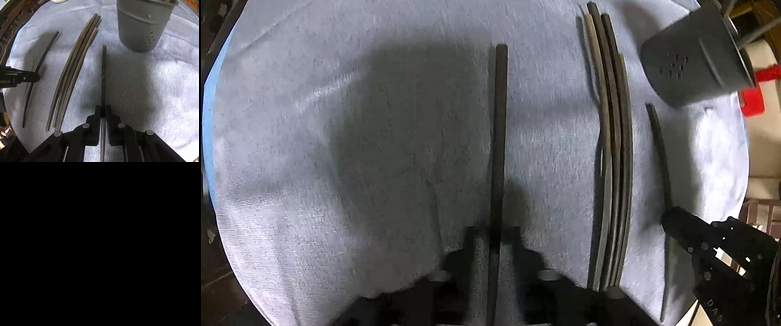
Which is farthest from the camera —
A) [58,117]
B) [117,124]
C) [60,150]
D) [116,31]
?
[116,31]

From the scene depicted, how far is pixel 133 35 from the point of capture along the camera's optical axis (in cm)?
11.2

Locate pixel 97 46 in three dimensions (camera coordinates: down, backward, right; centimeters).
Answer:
(-6.2, -15.9, -0.4)

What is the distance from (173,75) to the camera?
0.118m

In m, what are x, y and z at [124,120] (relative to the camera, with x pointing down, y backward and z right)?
(0.056, -0.121, 0.036)

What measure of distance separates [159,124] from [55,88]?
188mm

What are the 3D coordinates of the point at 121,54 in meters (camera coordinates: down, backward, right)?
(-0.044, -0.146, 0.036)

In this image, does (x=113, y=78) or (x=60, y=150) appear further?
(x=113, y=78)

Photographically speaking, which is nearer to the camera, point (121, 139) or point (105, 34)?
point (121, 139)

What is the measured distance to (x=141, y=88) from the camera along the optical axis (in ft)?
0.416

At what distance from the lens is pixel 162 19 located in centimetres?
6.8

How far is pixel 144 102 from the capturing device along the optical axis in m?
0.121

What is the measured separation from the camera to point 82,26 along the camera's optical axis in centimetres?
18.2

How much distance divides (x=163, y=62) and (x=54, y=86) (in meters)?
0.198

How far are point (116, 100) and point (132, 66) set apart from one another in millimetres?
57

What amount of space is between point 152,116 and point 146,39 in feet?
0.366

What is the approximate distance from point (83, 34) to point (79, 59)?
50mm

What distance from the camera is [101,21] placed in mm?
177

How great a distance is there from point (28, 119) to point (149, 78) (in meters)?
0.262

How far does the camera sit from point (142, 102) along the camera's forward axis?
0.122 meters

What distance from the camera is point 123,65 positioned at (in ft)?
0.462

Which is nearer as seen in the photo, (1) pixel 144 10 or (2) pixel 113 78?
(1) pixel 144 10

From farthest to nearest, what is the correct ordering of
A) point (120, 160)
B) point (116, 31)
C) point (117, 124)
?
point (116, 31) → point (120, 160) → point (117, 124)
